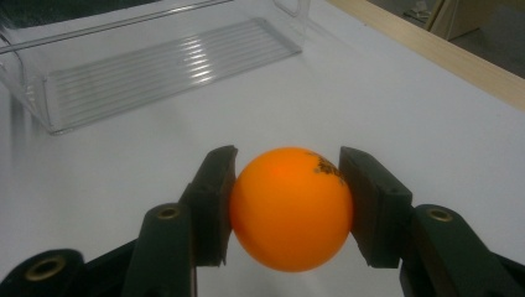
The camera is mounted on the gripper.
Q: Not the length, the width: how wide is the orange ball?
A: 0.033 metres
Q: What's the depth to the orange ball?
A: 0.064 metres
